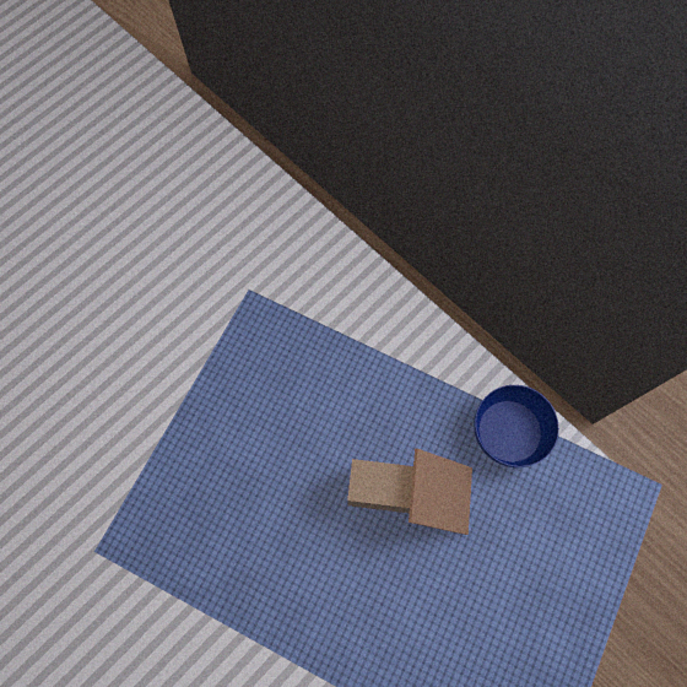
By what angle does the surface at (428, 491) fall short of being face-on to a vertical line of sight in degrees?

49 deg

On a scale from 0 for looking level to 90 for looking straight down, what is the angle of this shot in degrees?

72 deg

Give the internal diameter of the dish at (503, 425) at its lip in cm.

10 centimetres

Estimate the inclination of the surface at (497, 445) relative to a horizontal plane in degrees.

0 deg

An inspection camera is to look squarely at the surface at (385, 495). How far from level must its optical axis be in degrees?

90 deg

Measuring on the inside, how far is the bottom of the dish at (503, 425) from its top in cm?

4 centimetres

